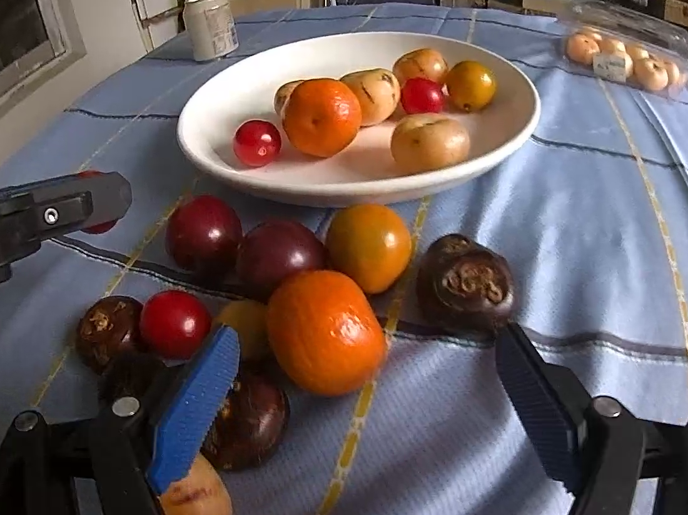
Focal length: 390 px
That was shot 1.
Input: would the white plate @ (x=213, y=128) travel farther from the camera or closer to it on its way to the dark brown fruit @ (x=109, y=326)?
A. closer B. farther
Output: A.
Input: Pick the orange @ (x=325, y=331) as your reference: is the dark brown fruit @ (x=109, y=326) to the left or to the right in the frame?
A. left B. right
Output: A.
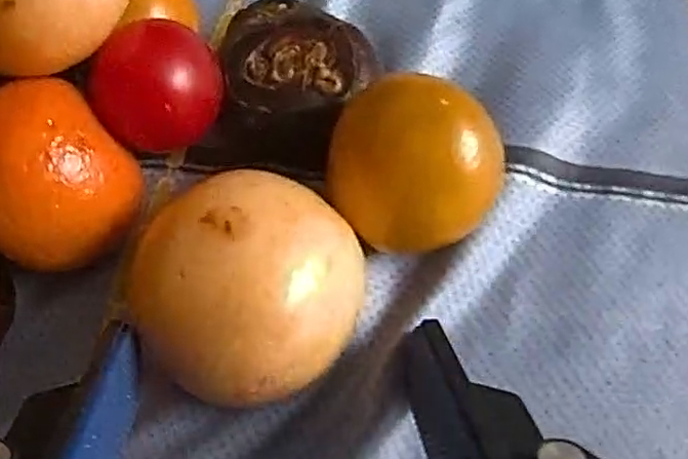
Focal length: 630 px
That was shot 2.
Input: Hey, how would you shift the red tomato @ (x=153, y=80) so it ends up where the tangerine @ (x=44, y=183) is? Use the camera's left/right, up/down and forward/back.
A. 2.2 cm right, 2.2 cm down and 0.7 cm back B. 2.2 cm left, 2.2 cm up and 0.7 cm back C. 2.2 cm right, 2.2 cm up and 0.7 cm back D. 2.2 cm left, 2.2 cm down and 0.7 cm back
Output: D.
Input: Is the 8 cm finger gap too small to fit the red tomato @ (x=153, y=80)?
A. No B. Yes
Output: A.
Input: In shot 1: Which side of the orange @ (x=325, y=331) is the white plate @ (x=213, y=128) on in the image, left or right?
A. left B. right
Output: A.
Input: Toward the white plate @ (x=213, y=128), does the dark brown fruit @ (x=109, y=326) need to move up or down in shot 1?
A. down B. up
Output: B.
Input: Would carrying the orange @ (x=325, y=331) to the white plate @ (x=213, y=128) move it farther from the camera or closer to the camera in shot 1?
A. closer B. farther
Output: B.
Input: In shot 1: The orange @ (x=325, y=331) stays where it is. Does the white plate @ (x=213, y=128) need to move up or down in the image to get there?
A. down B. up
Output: A.
